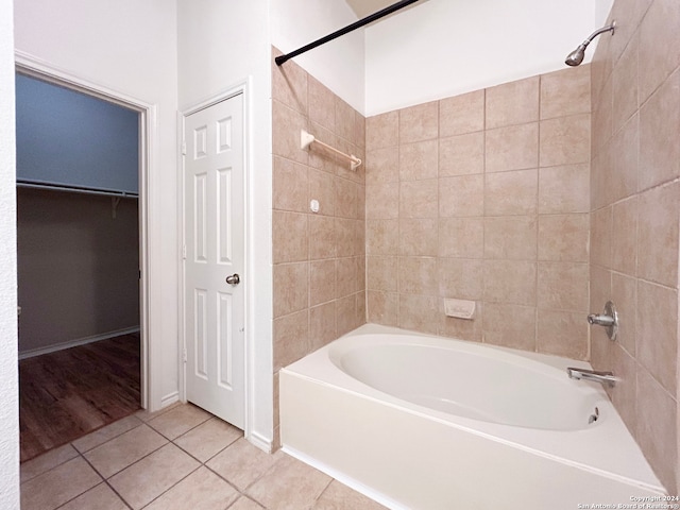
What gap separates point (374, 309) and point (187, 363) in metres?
1.38

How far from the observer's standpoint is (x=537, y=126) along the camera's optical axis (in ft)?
5.14

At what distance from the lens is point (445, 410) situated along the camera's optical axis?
168cm

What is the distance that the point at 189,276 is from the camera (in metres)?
1.81

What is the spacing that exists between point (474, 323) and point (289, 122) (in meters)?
1.67

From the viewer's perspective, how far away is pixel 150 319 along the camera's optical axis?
1.74m

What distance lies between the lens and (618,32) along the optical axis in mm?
1062

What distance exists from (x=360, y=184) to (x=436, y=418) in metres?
1.58

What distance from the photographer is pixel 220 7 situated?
1.57 meters

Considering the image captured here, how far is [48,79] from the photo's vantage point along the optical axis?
53.6 inches

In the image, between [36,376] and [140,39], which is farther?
[36,376]

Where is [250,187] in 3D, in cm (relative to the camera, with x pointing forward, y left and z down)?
(145, 48, -36)

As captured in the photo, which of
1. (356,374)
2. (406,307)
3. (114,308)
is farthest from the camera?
(114,308)

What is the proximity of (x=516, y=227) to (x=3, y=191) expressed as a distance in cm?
207

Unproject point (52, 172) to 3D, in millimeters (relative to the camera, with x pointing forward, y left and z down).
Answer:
(2510, 2642, -757)

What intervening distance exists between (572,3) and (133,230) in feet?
13.8

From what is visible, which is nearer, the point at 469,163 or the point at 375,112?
the point at 469,163

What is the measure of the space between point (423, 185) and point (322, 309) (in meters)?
1.10

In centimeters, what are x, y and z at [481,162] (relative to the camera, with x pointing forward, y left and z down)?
(172, -89, -58)

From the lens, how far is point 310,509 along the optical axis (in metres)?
1.14

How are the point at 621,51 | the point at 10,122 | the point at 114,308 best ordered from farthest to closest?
the point at 114,308, the point at 621,51, the point at 10,122

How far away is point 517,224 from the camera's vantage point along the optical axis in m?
1.63
